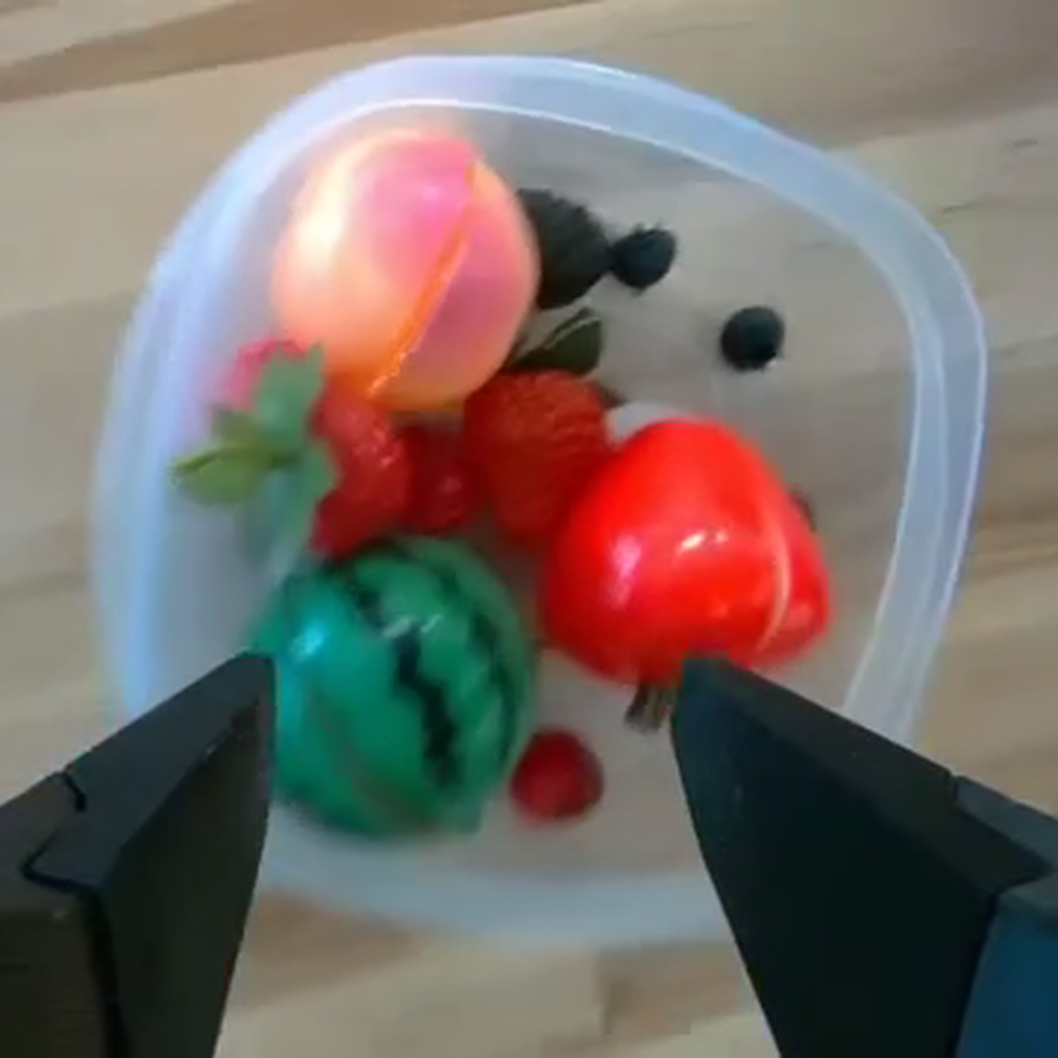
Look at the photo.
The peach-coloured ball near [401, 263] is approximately 2 inches in width.
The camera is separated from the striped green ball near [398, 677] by 7 inches.
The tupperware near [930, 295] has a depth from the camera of 10 inches.
